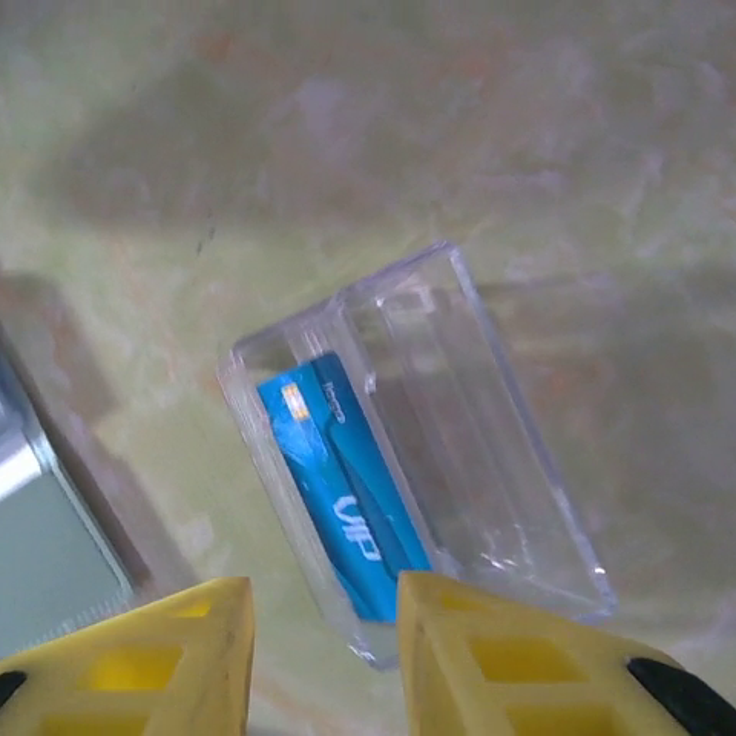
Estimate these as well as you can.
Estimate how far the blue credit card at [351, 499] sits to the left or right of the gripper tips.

About 0.010 metres right, I think.

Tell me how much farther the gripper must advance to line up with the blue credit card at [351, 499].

Looks like 0.080 metres.

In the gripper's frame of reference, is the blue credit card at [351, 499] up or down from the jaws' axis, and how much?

It's 0.040 metres down in the gripper's frame.

